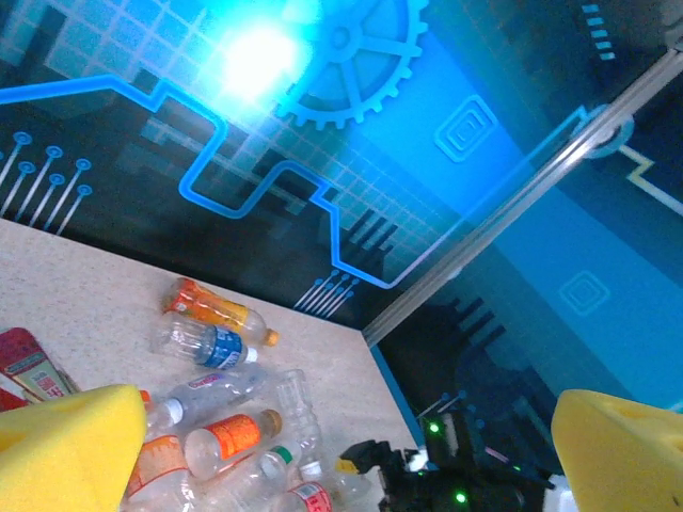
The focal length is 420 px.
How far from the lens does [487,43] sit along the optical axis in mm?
694

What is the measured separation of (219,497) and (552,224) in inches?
33.15

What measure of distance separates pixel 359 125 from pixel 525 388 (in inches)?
24.85

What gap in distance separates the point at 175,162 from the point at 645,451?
26.44 inches

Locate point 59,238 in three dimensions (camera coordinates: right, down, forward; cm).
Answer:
(-42.9, -2.6, 62.5)

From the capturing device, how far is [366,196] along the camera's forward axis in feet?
2.73

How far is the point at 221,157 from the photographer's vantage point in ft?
2.17

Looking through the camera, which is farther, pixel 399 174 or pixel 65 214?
pixel 399 174

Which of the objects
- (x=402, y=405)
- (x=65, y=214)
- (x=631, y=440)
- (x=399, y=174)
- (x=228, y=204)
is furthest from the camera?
(x=402, y=405)

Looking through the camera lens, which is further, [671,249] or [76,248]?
[671,249]

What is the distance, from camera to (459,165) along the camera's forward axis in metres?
0.87

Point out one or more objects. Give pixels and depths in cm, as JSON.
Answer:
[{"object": "blue-labelled bottle", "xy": [219, 347], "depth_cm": 61.9}, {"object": "orange bottle", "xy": [213, 309], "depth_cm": 67.5}]

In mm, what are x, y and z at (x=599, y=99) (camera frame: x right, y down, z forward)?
(547, -331, 872)

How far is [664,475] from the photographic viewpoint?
61 millimetres

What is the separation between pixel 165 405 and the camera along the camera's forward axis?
19.85 inches

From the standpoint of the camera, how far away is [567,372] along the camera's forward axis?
0.82m

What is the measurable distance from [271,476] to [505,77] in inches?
29.85

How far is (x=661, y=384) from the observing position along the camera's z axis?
2.340ft
